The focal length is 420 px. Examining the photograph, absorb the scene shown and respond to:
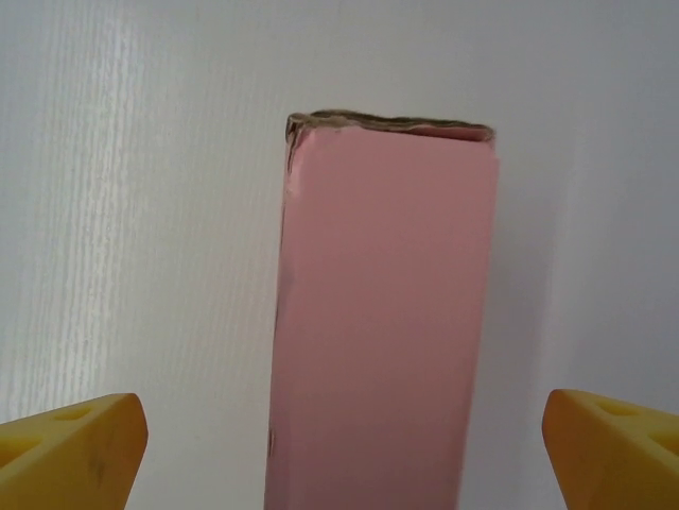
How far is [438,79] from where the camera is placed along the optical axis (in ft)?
0.568

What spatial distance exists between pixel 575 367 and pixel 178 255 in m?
0.181

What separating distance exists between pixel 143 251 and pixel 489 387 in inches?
6.29

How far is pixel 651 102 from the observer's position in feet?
0.592

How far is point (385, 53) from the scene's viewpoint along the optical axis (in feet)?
0.560

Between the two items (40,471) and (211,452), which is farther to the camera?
(211,452)

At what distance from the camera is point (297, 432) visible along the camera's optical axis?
7.8 cm

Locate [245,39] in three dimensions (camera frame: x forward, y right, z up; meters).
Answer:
(0.166, -0.039, 0.086)

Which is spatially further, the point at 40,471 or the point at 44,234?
the point at 44,234

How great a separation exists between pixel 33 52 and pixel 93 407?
152mm

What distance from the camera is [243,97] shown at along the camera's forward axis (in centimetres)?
16.8

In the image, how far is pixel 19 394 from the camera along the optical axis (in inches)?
6.68

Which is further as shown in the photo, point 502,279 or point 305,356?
point 502,279

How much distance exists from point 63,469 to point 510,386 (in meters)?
0.170

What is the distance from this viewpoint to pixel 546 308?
183 mm

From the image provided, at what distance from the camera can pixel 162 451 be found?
17.5 cm

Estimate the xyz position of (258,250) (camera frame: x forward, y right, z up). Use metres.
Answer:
(0.173, -0.035, 0.002)
